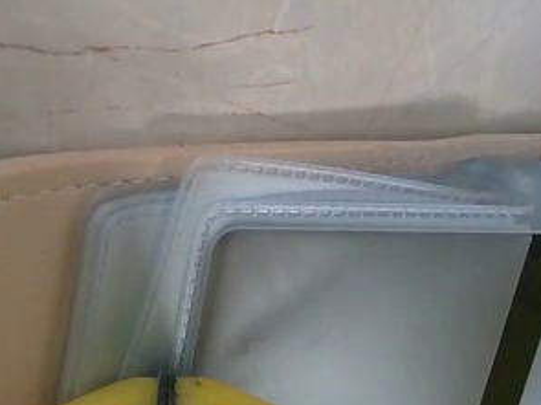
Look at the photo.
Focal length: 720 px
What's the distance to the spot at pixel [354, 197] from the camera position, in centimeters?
10.1 cm
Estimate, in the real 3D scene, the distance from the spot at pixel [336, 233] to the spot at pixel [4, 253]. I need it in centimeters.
4.5 cm
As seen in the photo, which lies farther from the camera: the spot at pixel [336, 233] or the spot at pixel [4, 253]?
the spot at pixel [336, 233]
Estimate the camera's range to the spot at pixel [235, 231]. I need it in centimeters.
9.1 cm
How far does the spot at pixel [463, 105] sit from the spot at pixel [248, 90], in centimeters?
4.4 cm
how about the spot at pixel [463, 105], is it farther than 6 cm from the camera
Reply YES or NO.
YES
